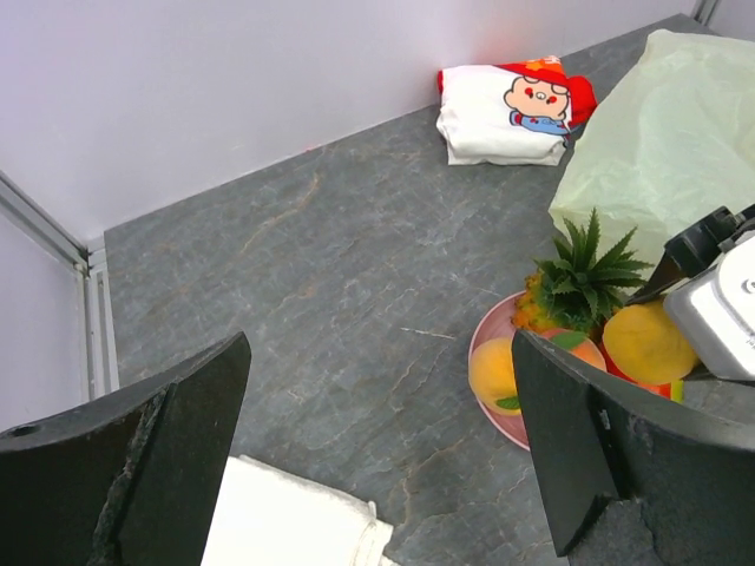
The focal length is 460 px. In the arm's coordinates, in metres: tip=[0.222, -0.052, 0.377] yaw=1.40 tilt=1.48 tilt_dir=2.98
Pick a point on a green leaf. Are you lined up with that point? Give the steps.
Green leaf: at (568, 336)
Going straight down, the gripper lands at: (433, 512)
Error right in the picture ≈ 0.125 m
Error up in the picture ≈ 0.108 m
Picture right, in the arm's axes = (cos(yaw), sin(yaw)) = (cos(1.40), sin(1.40)) = (0.170, 0.985)
Picture up, in the arm's axes = (-sin(yaw), cos(yaw)) = (-0.985, 0.170)
Move = error right × picture right + error up × picture up = 0.125 × (0.170, 0.985) + 0.108 × (-0.985, 0.170) = (-0.085, 0.141) m
Goal = tip + move = (0.222, -0.052) + (-0.085, 0.141) = (0.137, 0.089) m
Length of the move = √((-0.085)² + 0.141²) = 0.165 m
Lined up (within 0.02 m)? 0.165 ≥ 0.02, so no
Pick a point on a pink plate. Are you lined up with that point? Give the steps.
Pink plate: at (497, 324)
Going straight down, the gripper lands at: (433, 512)
Error right in the picture ≈ 0.087 m
Error up in the picture ≈ 0.194 m
Picture right, in the arm's axes = (cos(yaw), sin(yaw)) = (cos(1.40), sin(1.40)) = (0.170, 0.985)
Picture up, in the arm's axes = (-sin(yaw), cos(yaw)) = (-0.985, 0.170)
Move = error right × picture right + error up × picture up = 0.087 × (0.170, 0.985) + 0.194 × (-0.985, 0.170) = (-0.176, 0.119) m
Goal = tip + move = (0.222, -0.052) + (-0.176, 0.119) = (0.046, 0.067) m
Length of the move = √((-0.176)² + 0.119²) = 0.212 m
Lined up (within 0.02 m)? 0.212 ≥ 0.02, so no
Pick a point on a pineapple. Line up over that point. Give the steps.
Pineapple: at (572, 294)
Going straight down, the gripper lands at: (433, 512)
Error right in the picture ≈ 0.140 m
Error up in the picture ≈ 0.153 m
Picture right, in the arm's axes = (cos(yaw), sin(yaw)) = (cos(1.40), sin(1.40)) = (0.170, 0.985)
Picture up, in the arm's axes = (-sin(yaw), cos(yaw)) = (-0.985, 0.170)
Move = error right × picture right + error up × picture up = 0.140 × (0.170, 0.985) + 0.153 × (-0.985, 0.170) = (-0.127, 0.164) m
Goal = tip + move = (0.222, -0.052) + (-0.127, 0.164) = (0.095, 0.112) m
Length of the move = √((-0.127)² + 0.164²) = 0.207 m
Lined up before the move (within 0.02 m)? 0.207 ≥ 0.02, so no
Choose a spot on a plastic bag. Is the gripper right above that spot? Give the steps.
Plastic bag: at (664, 153)
Going straight down, the gripper lands at: (433, 512)
Error right in the picture ≈ 0.253 m
Error up in the picture ≈ 0.290 m
Picture right, in the arm's axes = (cos(yaw), sin(yaw)) = (cos(1.40), sin(1.40)) = (0.170, 0.985)
Picture up, in the arm's axes = (-sin(yaw), cos(yaw)) = (-0.985, 0.170)
Move = error right × picture right + error up × picture up = 0.253 × (0.170, 0.985) + 0.290 × (-0.985, 0.170) = (-0.243, 0.299) m
Goal = tip + move = (0.222, -0.052) + (-0.243, 0.299) = (-0.021, 0.247) m
Length of the move = √((-0.243)² + 0.299²) = 0.385 m
Lined up (within 0.02 m)? 0.385 ≥ 0.02, so no
